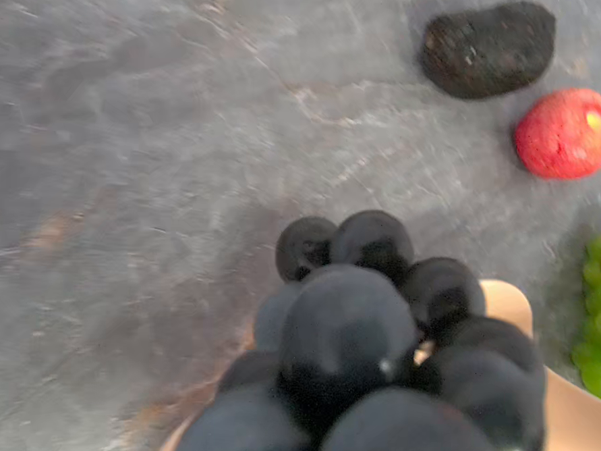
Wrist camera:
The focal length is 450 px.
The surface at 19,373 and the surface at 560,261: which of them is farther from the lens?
The more distant is the surface at 560,261.
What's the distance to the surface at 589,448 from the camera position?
Looks like 23.7 centimeters.
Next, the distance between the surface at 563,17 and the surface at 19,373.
It's about 42.8 centimeters.
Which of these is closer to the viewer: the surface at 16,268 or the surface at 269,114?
The surface at 16,268 is nearer.
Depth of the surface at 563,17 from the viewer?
It's 36.1 centimeters away.
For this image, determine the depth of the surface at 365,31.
Roughly 30.6 centimeters.
